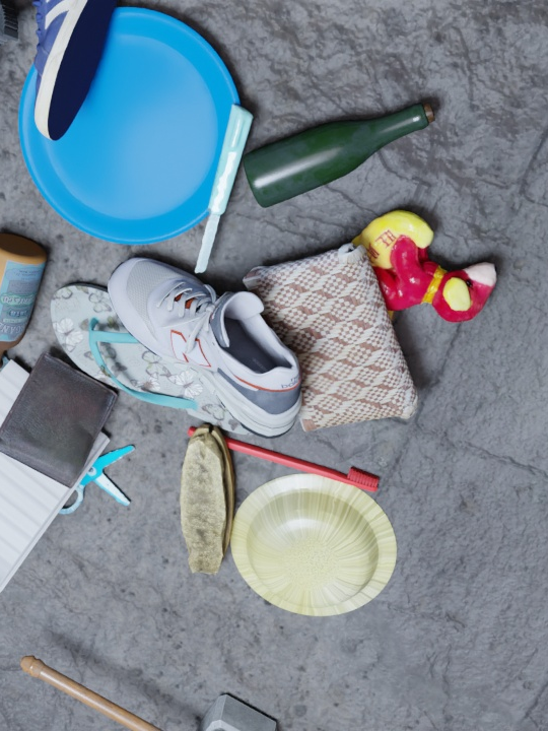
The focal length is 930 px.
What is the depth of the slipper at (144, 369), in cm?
98.9
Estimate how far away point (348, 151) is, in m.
0.834
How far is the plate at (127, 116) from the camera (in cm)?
91.3
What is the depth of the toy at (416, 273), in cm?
88.7
